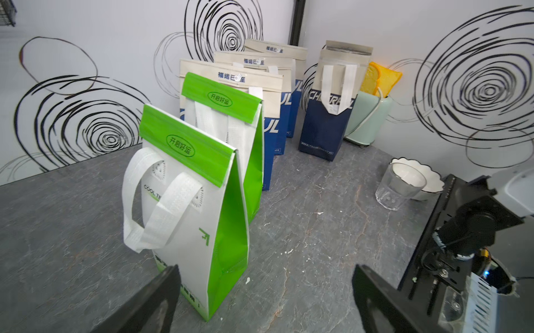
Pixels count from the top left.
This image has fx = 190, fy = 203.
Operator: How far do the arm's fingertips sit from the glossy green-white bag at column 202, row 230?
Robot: Right now, the glossy green-white bag at column 202, row 230 is 11.1 cm from the gripper tips.
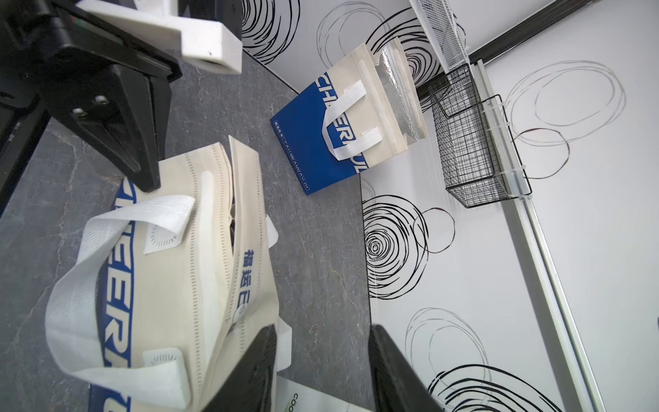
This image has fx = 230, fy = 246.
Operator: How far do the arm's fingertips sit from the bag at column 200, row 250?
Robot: Right now, the bag at column 200, row 250 is 10.4 cm from the gripper tips.
